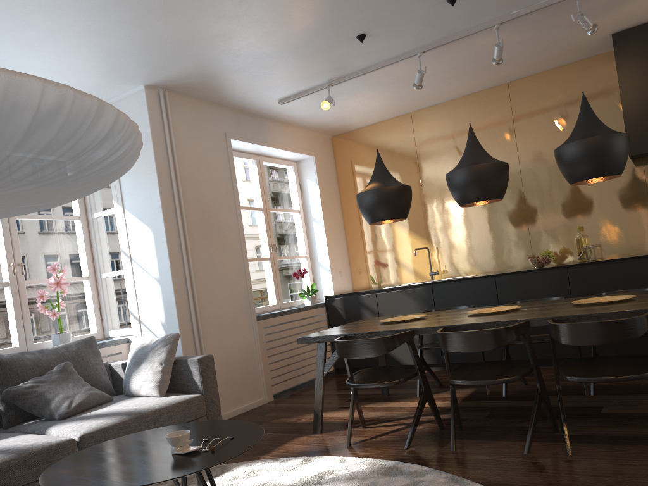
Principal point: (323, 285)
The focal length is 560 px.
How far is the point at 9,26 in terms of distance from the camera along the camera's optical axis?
10.8 feet

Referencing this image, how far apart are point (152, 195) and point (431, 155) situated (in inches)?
124

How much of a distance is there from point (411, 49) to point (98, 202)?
1132 inches

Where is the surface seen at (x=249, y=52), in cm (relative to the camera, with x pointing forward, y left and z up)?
(412, 55, 171)

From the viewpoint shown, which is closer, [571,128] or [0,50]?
[0,50]

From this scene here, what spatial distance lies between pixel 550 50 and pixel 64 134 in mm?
4668

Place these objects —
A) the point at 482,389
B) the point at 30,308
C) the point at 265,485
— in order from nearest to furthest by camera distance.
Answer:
1. the point at 265,485
2. the point at 482,389
3. the point at 30,308

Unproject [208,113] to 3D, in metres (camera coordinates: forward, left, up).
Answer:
(5.03, 1.04, 1.54)

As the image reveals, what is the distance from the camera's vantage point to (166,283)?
177 inches

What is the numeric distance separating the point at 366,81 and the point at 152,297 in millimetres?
2687

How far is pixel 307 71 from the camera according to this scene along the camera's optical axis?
182 inches

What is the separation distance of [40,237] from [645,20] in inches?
2048

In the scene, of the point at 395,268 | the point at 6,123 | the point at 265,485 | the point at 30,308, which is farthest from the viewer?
the point at 30,308

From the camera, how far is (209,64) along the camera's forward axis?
13.8 ft

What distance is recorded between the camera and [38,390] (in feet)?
11.6

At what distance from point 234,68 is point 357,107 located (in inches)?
70.0

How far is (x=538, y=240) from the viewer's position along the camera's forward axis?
5.65m

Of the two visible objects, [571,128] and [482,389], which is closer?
[482,389]

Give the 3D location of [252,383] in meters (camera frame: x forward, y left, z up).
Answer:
(5.10, 0.65, -0.90)

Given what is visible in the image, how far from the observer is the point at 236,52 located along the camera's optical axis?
409cm

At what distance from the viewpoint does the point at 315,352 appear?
599 cm

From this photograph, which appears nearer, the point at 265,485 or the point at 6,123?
the point at 6,123

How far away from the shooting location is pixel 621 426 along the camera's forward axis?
3130mm
